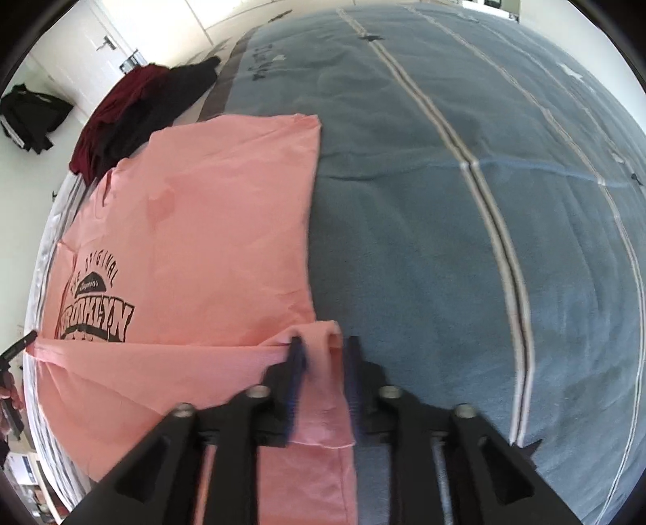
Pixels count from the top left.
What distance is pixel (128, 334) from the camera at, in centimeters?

15.8

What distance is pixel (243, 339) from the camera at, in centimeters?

13.7

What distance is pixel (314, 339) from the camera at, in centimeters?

11.6

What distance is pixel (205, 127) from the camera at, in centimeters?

22.2

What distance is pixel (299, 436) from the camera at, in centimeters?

11.0

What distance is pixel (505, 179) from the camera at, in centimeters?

13.7

